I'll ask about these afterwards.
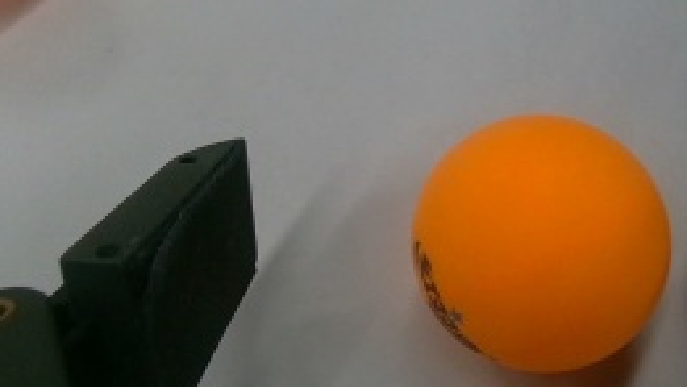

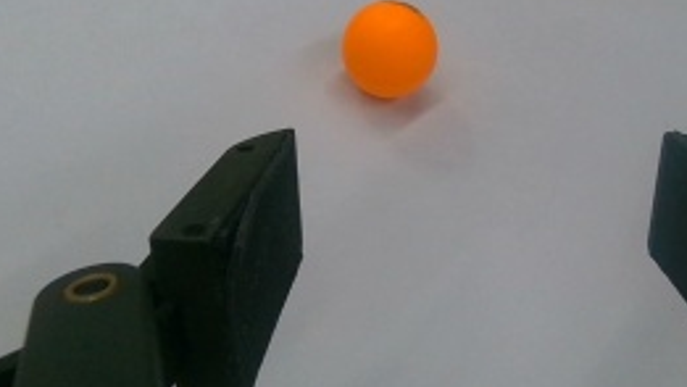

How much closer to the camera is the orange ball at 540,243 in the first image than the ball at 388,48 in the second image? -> 0.152 m.
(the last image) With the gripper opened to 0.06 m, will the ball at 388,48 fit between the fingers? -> Yes.
